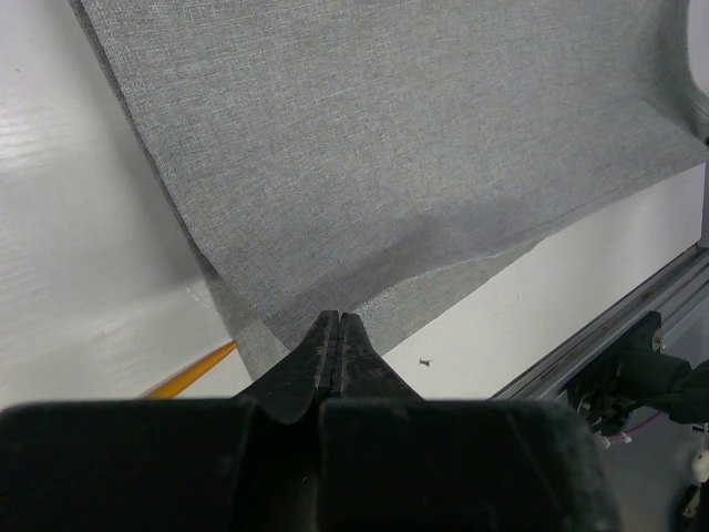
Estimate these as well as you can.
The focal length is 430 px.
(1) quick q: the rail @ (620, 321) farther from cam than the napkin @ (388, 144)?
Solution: Yep.
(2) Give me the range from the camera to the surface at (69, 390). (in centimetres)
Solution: 19.2 cm.
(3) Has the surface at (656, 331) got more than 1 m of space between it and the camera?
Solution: Nope.
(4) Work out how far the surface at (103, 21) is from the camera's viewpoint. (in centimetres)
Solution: 17.4 cm.
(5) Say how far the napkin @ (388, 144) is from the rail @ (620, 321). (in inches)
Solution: 15.9 in.
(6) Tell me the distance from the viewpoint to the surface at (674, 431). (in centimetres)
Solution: 65.8 cm.
